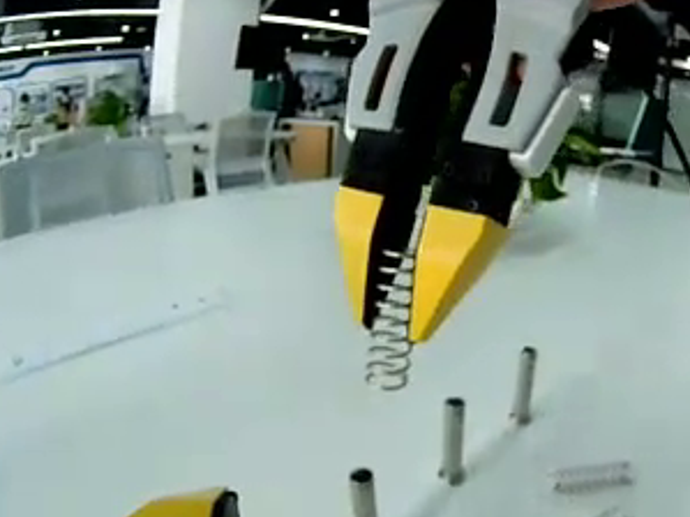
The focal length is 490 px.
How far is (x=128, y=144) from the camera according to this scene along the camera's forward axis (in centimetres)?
105.7

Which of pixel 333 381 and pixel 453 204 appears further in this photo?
pixel 333 381

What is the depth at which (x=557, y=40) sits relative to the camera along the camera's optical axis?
0.132 metres

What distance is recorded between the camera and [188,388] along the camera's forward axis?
37.8 centimetres

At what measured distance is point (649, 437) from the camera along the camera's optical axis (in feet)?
0.936

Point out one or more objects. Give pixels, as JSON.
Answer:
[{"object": "spring", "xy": [391, 328]}]

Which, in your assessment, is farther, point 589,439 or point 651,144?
point 651,144

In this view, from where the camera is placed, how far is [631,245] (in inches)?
30.33

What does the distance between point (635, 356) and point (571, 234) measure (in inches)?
19.22

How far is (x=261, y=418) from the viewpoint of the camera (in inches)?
13.48

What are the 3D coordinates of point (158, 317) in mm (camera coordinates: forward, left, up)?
(506, 209, -58)

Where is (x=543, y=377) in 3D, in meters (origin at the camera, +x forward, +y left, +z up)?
(0.377, -0.163, -0.101)

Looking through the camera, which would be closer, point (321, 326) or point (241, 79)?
point (321, 326)

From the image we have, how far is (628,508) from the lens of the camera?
8.83 inches

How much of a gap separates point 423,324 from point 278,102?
13.530 ft

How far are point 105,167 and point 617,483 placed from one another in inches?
43.73

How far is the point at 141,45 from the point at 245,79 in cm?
183.1

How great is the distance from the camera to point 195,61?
206.18 inches
